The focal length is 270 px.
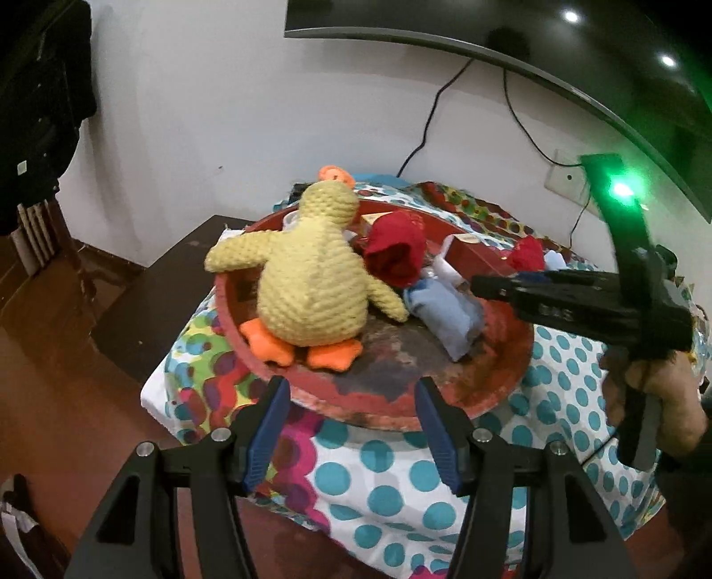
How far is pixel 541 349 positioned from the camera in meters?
0.254

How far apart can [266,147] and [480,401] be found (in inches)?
24.38

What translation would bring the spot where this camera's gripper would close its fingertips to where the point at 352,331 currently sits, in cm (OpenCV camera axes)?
(0.1, -1.6, 7.8)

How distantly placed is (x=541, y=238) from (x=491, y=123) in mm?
250

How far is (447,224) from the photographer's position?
356mm

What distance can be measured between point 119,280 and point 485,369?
5.027 ft

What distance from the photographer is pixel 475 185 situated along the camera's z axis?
0.450 metres

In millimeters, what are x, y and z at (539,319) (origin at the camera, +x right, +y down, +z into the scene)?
(104, 7, 125)

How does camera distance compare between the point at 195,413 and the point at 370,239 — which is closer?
the point at 195,413

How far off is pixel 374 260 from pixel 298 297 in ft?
0.334

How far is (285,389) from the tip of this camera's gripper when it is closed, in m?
0.036

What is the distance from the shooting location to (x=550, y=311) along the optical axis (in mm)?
118

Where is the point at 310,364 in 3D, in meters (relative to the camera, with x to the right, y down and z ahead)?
(-0.032, 0.045, 0.209)

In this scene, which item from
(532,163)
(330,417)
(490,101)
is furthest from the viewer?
(532,163)

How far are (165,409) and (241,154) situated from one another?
0.566 meters

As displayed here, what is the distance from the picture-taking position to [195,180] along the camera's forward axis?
63.0 cm

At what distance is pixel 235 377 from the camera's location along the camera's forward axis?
202 millimetres

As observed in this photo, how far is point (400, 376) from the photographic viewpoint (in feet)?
0.723

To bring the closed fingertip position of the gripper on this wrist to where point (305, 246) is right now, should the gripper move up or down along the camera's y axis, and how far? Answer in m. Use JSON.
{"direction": "up", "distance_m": 0.081}

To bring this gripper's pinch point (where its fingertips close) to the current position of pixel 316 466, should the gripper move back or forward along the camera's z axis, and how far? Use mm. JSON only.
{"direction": "forward", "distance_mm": 31}

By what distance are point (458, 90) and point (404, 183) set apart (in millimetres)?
216

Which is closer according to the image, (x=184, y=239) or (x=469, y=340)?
(x=469, y=340)

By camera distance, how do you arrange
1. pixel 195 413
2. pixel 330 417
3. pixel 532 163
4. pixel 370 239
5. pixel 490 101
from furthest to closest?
pixel 532 163 > pixel 490 101 > pixel 370 239 > pixel 195 413 > pixel 330 417

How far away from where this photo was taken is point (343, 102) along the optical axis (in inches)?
16.27

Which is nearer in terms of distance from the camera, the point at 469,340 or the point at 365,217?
the point at 469,340

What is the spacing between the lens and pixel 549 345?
0.260 meters

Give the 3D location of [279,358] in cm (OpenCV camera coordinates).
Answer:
(-5.6, 4.0, 20.7)
